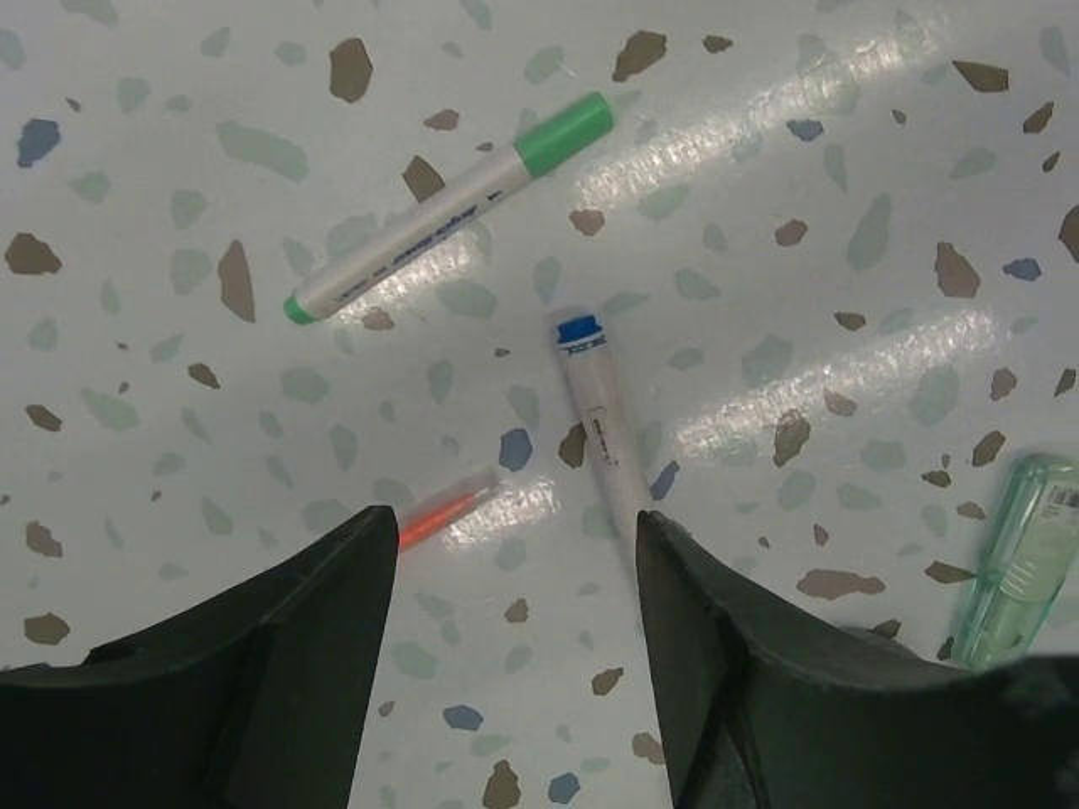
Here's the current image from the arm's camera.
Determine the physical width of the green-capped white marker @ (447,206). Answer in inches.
0.5 in.

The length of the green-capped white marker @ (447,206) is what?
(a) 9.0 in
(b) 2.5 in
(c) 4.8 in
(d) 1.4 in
c

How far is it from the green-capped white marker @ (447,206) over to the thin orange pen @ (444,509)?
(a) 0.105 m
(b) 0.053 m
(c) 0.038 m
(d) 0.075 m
a

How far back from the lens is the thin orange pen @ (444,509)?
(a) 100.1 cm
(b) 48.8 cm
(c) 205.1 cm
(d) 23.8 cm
d

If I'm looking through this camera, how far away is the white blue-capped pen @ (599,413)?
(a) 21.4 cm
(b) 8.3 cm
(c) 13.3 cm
a

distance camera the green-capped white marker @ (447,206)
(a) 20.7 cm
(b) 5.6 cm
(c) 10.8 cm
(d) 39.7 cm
a

